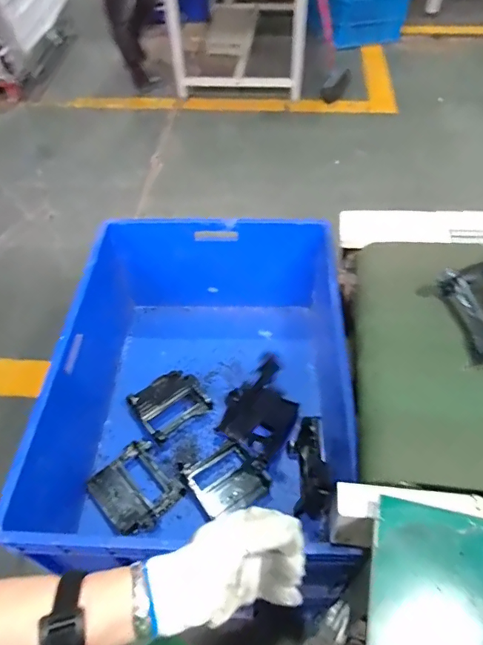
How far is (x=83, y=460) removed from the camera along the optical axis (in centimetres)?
108.2

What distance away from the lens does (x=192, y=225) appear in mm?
1214

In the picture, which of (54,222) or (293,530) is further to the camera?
(54,222)

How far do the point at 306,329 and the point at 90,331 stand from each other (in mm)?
631

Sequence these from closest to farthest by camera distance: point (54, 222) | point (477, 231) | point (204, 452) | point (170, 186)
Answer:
point (477, 231) → point (204, 452) → point (54, 222) → point (170, 186)

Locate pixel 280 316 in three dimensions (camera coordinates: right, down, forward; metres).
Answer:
(0.119, -0.019, 1.413)

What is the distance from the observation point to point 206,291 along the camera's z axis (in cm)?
138.5

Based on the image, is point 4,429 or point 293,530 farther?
point 4,429

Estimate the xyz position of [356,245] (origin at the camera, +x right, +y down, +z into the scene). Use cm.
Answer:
(23.7, -15.8, 95.2)

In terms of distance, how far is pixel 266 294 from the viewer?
1.409 meters

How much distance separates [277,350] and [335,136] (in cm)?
184.3

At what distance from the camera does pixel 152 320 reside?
4.537 ft

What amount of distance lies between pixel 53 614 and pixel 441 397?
56.5cm

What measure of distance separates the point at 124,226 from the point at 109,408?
1.603 ft

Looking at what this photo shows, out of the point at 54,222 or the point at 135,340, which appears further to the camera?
the point at 54,222

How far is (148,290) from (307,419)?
603mm

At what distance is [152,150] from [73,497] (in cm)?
207.7

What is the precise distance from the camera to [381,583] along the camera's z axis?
0.564 metres

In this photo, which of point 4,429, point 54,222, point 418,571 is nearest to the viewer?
point 418,571

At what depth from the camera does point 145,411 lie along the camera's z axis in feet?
3.926

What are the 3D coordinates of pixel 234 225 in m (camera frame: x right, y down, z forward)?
(-0.018, -0.252, 1.207)

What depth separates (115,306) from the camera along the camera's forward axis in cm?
133.7

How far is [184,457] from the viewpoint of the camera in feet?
3.786
